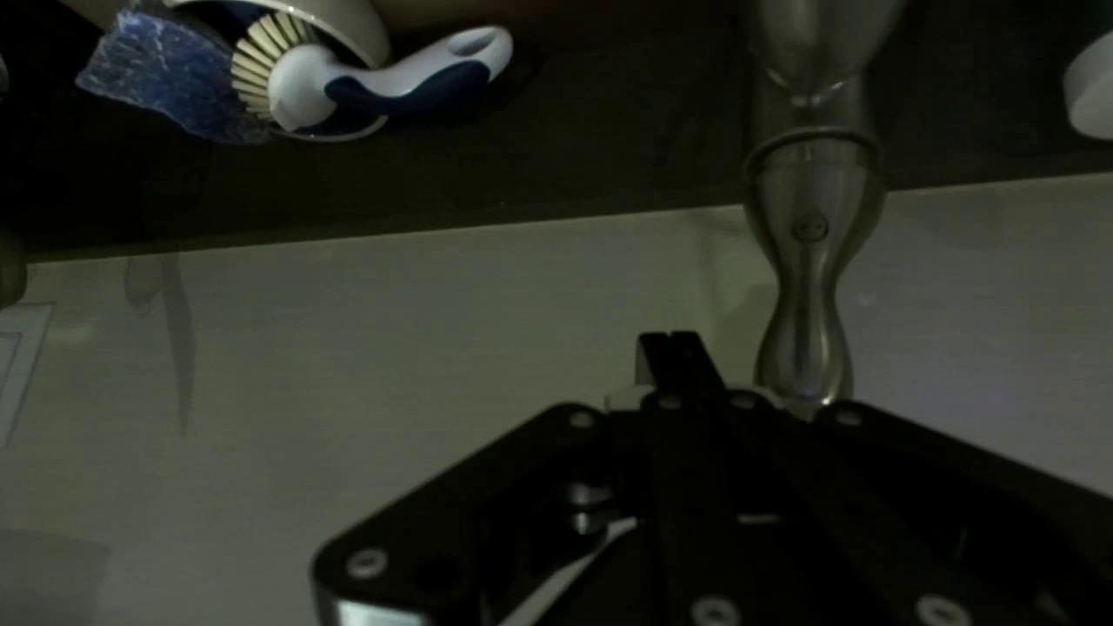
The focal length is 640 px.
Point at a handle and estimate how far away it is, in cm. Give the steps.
Pixel: (446, 72)
Endpoints: (331, 99), (512, 54)
Apparent size = sqrt((512 - 331)^2 + (99 - 54)^2) = 187 px
True size: about 10.7 cm
Depth = focal length * true size / apparent size = 640 * 10.7 / 187 = 36.6 cm
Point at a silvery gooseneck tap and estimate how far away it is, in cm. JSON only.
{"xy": [813, 181], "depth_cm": 22.0}
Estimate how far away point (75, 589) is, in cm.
43.7
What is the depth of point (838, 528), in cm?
8.5
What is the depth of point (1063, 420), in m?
0.29
